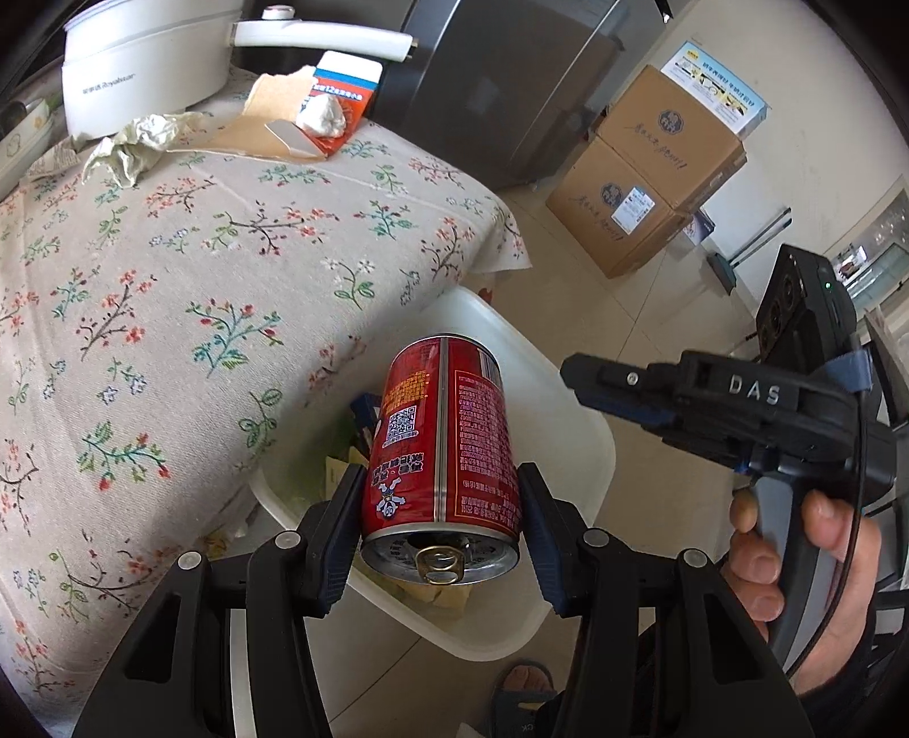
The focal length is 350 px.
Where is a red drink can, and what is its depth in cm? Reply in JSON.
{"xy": [446, 449], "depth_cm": 8.9}
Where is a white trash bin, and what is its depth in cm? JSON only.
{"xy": [591, 432], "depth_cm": 29.1}
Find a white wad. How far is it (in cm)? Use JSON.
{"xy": [322, 116], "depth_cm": 22.3}
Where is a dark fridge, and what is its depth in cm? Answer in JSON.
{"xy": [500, 86], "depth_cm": 43.7}
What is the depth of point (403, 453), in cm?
9.1
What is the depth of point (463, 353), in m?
0.12
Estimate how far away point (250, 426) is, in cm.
13.8
